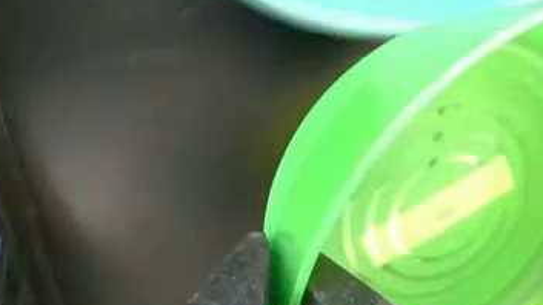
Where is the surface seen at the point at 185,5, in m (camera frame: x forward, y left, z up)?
(0.188, 0.033, 0.055)

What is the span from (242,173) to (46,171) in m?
0.08

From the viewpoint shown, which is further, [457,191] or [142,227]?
[142,227]

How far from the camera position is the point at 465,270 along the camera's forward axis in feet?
0.48

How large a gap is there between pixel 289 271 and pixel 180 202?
114mm

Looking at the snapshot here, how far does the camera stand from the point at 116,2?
18.5 cm

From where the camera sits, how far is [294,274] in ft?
0.27

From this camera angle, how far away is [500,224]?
0.15m

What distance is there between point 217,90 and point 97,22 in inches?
2.05

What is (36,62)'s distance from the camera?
184mm

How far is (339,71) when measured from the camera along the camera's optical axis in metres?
0.19

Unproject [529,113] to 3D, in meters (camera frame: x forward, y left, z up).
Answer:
(0.138, -0.068, 0.010)

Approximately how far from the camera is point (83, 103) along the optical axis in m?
0.19

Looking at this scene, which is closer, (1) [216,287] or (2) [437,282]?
(1) [216,287]

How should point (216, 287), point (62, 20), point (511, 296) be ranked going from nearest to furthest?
point (216, 287), point (511, 296), point (62, 20)

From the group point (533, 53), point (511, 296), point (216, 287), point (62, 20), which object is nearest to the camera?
point (216, 287)

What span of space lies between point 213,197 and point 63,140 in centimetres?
6.2

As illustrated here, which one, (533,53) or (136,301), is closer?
(533,53)

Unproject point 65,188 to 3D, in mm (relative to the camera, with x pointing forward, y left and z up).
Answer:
(190, 82, -14)

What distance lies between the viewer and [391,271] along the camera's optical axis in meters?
0.14

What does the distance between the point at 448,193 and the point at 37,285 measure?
0.15 m

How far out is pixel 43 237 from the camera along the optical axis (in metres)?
0.19
